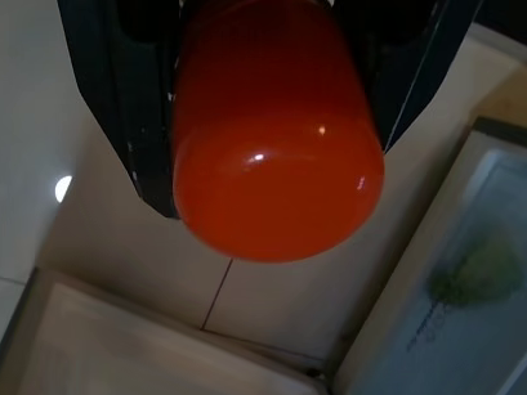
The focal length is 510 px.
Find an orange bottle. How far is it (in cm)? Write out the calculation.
Location: (276, 130)
Edges: (173, 127), (374, 127)
Size in pixels = 374 - 173 = 201 px
Actual size ≈ 2.5 cm
Depth = focal length × actual size / size in pixels = 510 × 2.5 / 201 = 6.3 cm
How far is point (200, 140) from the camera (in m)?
0.062
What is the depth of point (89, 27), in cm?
6.4
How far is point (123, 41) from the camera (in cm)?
6.4
